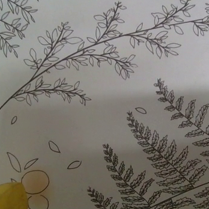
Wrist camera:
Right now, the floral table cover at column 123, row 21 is 0.075 metres from the gripper tips.
